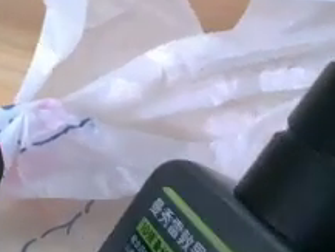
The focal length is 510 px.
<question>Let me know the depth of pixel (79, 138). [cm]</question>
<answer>It's 20.8 cm away.</answer>
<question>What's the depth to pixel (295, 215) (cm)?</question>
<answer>Maybe 9.3 cm.</answer>
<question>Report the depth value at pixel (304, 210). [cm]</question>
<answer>Maybe 9.3 cm.</answer>
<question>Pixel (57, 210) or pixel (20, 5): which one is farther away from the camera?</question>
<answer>That's pixel (20, 5).</answer>
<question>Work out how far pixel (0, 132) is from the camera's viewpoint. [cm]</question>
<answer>20.4 cm or so.</answer>
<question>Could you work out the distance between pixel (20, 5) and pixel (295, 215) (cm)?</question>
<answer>I get 40.6 cm.</answer>
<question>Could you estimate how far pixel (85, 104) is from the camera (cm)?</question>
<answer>It's 20.9 cm away.</answer>
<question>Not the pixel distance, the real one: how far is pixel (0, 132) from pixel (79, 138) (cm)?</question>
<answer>About 3.2 cm.</answer>
